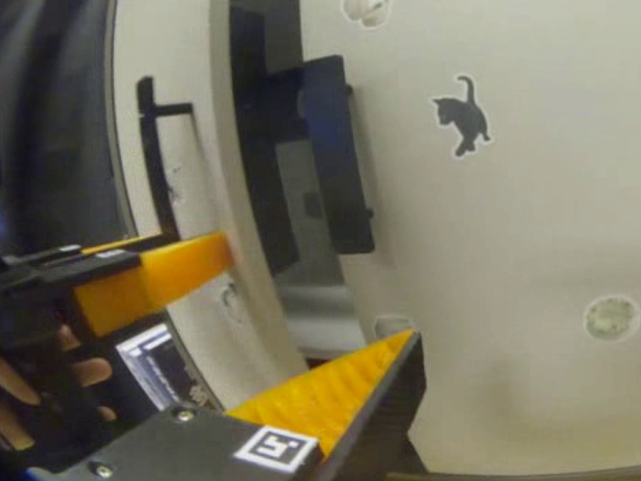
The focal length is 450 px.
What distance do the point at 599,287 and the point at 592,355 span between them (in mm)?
65

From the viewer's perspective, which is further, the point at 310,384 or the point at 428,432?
the point at 428,432

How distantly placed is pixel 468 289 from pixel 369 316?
0.084 m

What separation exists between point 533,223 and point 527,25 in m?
0.143

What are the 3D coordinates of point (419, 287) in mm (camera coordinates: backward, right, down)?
(-308, 68, 38)

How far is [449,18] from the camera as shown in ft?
0.773

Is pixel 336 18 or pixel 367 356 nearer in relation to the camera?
pixel 367 356

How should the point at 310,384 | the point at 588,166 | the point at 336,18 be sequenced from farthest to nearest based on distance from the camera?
the point at 336,18 → the point at 588,166 → the point at 310,384

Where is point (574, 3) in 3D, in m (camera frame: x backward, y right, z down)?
(-0.193, 0.140, -0.161)

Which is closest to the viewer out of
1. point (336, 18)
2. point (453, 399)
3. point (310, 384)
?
point (310, 384)

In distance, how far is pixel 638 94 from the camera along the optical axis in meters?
0.192

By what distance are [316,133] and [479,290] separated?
0.523 ft

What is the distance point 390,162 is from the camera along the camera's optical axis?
28.6 cm

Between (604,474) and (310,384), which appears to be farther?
(604,474)

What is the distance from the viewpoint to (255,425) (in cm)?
10.0

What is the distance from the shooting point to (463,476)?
0.397 meters

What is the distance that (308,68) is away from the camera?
26.1 cm

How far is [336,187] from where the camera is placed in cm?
27.6

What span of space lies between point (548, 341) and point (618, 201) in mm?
127

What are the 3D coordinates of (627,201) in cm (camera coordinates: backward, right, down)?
(-21.7, 18.3, -2.2)

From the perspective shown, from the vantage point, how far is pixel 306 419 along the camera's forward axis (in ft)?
0.361

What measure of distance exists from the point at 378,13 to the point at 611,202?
0.691 feet

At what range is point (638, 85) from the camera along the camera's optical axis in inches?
7.49
